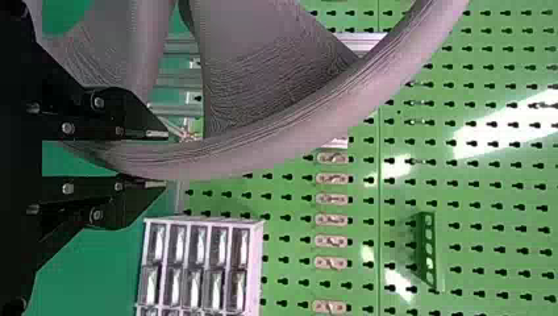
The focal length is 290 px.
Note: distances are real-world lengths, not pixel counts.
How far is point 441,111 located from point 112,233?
763 mm

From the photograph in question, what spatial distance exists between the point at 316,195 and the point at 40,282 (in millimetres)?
525

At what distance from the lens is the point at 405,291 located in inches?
25.71

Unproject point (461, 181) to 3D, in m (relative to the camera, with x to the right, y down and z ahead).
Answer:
(0.435, 0.049, 0.679)

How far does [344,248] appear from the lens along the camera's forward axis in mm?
676

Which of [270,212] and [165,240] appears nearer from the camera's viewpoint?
[165,240]

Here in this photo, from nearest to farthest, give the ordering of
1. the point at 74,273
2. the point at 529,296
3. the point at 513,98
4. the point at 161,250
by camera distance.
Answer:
the point at 74,273 < the point at 161,250 < the point at 529,296 < the point at 513,98

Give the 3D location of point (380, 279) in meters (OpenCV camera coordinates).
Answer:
(0.235, 0.279, 0.662)

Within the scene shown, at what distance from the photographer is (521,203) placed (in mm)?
663

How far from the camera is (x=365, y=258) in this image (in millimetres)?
669

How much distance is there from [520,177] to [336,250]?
1.556 ft

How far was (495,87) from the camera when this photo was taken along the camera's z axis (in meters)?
0.703

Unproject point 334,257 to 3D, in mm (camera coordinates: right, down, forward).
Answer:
(129, 230, 675)

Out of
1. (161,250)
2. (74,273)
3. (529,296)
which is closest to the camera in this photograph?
(74,273)

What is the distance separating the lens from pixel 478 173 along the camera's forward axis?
0.679 meters

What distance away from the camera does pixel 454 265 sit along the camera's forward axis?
2.148ft

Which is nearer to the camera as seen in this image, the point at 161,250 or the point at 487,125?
the point at 161,250

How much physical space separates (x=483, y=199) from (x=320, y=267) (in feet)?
1.383

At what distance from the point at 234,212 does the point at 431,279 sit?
18.95 inches

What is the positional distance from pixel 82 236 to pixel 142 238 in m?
0.163

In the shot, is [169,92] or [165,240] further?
[169,92]

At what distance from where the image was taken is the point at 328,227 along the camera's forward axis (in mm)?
685

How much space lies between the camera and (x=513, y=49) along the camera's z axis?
0.712 m
